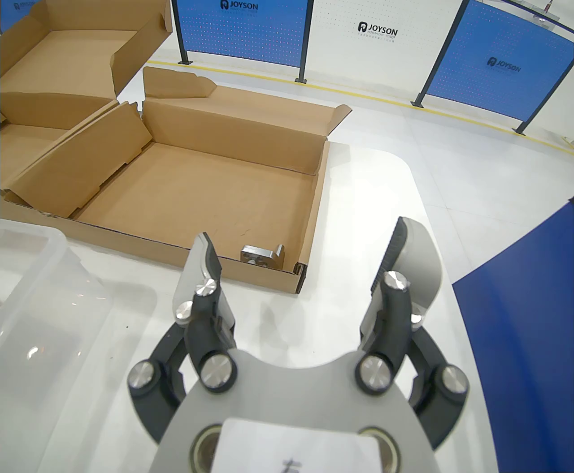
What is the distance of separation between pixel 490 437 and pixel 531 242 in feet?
0.667

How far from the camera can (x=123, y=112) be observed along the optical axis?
0.326 meters

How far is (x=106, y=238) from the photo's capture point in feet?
0.777

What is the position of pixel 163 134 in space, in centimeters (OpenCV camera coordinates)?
(-27.0, -16.6, 38.2)

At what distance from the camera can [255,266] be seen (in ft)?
0.695

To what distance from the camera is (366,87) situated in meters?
2.230

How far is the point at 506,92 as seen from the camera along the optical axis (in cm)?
209.8

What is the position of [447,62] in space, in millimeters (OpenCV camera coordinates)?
(1442, -1591, 2009)

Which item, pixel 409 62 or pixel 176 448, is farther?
pixel 409 62

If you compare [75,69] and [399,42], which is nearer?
[75,69]

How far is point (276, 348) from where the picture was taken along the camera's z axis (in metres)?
0.204

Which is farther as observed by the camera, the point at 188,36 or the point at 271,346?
the point at 188,36

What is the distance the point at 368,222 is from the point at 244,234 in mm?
213

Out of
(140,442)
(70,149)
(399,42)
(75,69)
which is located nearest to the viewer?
(140,442)

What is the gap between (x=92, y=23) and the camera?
0.400 m

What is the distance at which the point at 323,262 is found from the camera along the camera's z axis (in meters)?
0.288

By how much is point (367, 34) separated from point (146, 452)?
2.799 meters

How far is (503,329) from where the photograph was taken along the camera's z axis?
0.228 meters

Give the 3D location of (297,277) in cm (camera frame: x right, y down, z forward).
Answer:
(-0.8, 6.0, 21.2)

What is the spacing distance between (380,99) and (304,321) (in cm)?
270.9

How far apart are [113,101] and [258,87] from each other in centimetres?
207.5

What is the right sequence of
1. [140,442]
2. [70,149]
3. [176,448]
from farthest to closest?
[70,149] → [140,442] → [176,448]

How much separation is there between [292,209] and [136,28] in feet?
1.623
